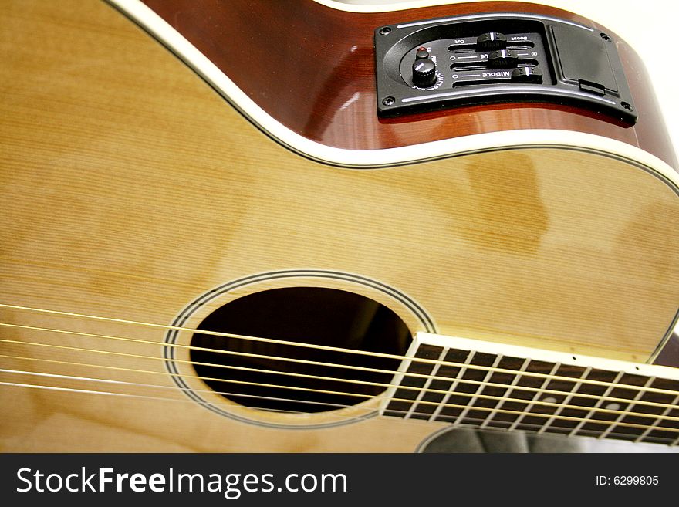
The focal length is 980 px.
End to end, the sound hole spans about 10 cm.
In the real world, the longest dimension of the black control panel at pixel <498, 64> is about 9 cm.
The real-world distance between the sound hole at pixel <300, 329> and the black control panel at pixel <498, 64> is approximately 15 cm.
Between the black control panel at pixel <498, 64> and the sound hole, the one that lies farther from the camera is the sound hole.
